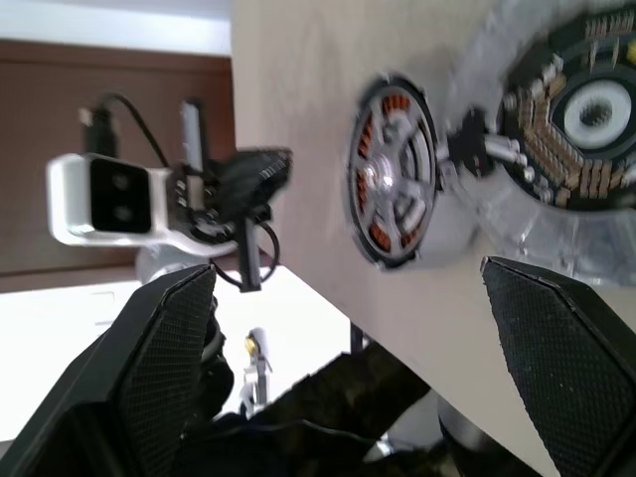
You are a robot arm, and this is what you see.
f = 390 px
Tell me the distance from the viewpoint to the rotor seen at (x=394, y=171). Report lengths in cm.
Answer: 18.0
How far away from the viewer does the surface at (x=124, y=387) sit in cm?
Answer: 5.8
Work out how far the surface at (x=541, y=295) is from the camera's viewpoint. Report lengths in cm.
Answer: 7.7
what is distance of the surface at (x=194, y=153) to the camera
Report lengths in cm.
Answer: 23.9
Depth to the surface at (x=428, y=251), please. Report lengths in cm.
Answer: 16.7
6.3 centimetres — is the surface at (x=496, y=81) closer than that to the camera?
Answer: Nope
How do the surface at (x=450, y=226) and the surface at (x=606, y=334) compare, which is closer to the camera?
Answer: surface at (x=606, y=334)
Distance from the surface at (x=450, y=226) to the rotor seen at (x=394, y=171) in cm?
Answer: 3.7
